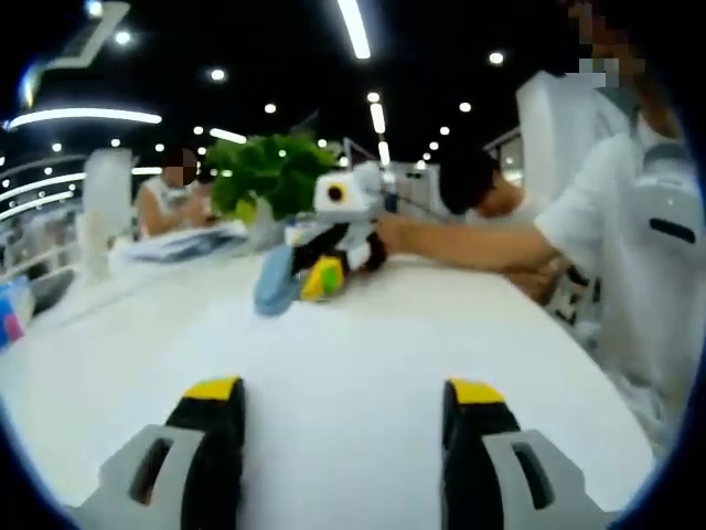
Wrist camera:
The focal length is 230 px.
At what distance from the camera does the spot at <210, 351> appear?
1: 0.289 m 2: 0.138 m
-> 2
For this image, determine the depth of the spot at <341, 255>.
1: 0.237 m 2: 0.514 m
-> 1
The spot at <213, 140> vs the spot at <397, 372>: how much deeper into the scene is the first?
1: 4.020 m 2: 2.296 m 3: 12.321 m 4: 7.038 m
-> 1
What distance is the spot at <317, 195> from the camera at?
1: 0.155 m 2: 0.290 m
-> 2
What is the distance between the camera and the spot at <324, 345>?
1: 0.161 m 2: 0.522 m 3: 0.290 m 4: 0.939 m
-> 1
the spot at <260, 230> further than 0.88 m from cam
1: No 2: Yes
-> 1
Kindly provide the distance between the spot at <317, 195> and the spot at <397, 372>.
1: 0.330 m 2: 0.236 m
-> 2
Distance between the spot at <260, 230> and the spot at <324, 345> please
1: 0.402 m 2: 0.876 m
-> 1
